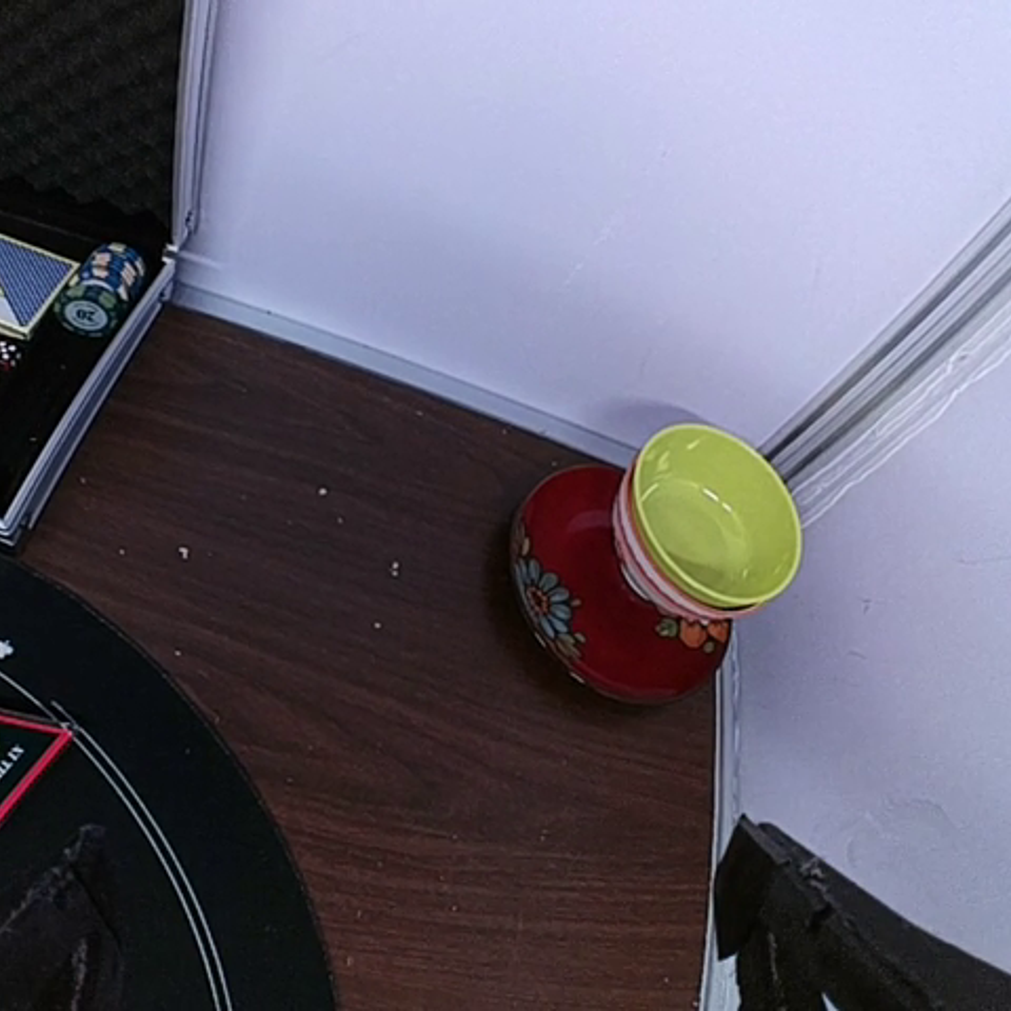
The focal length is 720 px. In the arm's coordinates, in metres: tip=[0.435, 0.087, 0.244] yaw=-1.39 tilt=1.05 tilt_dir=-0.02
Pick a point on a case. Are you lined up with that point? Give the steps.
Case: pixel (47, 453)
Going straight down, the gripper lands at: (260, 909)
Offset right in the picture ~ -0.128 m
Offset up in the picture ~ 0.193 m
Picture right, in the arm's axes = (cos(yaw), sin(yaw)) = (cos(-1.39), sin(-1.39)) = (0.180, -0.984)
Picture up, in the arm's axes = (-sin(yaw), cos(yaw)) = (0.984, 0.180)
Move = offset right * picture right + offset up * picture up = -0.128 * (0.180, -0.984) + 0.193 * (0.984, 0.180) = (0.167, 0.161) m
Goal = tip + move = (0.435, 0.087) + (0.167, 0.161) = (0.602, 0.248) m
Length of the move = sqrt(0.167**2 + 0.161**2) = 0.232 m
Lined up (within 0.02 m)? 0.232 >= 0.02, so no
